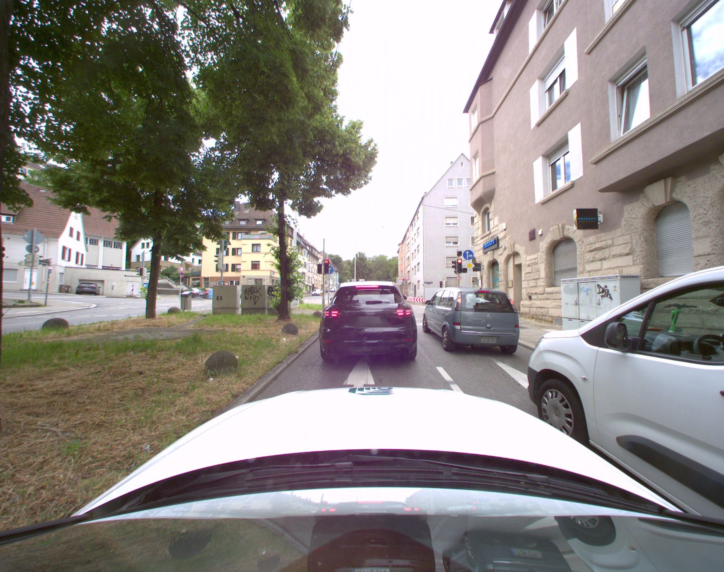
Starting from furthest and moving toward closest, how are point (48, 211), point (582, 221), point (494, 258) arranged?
point (48, 211) > point (494, 258) > point (582, 221)

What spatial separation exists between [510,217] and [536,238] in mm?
2596

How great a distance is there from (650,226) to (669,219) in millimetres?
413

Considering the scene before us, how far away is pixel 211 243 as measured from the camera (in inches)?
398

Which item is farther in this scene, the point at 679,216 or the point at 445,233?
the point at 445,233

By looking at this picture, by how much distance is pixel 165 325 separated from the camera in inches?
353

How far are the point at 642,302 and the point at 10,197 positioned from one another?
5404 mm

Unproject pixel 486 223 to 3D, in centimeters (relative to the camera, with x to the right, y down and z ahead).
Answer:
(740, -375, 1684)

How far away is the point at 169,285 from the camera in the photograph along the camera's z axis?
44623 mm

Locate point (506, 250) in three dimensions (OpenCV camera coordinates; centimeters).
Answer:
(711, -170, 1384)

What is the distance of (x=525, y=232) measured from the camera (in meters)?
12.0

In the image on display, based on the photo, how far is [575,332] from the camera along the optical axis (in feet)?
8.46

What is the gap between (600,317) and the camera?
2.36 m

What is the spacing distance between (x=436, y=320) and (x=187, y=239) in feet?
27.1

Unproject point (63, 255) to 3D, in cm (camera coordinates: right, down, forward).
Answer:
(-3613, -345, 3228)

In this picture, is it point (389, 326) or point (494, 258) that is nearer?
point (389, 326)

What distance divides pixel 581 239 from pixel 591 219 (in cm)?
91

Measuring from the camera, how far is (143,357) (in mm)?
4649

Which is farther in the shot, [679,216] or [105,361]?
[679,216]

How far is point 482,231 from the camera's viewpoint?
16.9 meters

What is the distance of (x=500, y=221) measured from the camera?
1447cm

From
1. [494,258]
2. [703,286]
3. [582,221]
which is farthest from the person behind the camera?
[494,258]

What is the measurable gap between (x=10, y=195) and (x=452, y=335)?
6.81 m
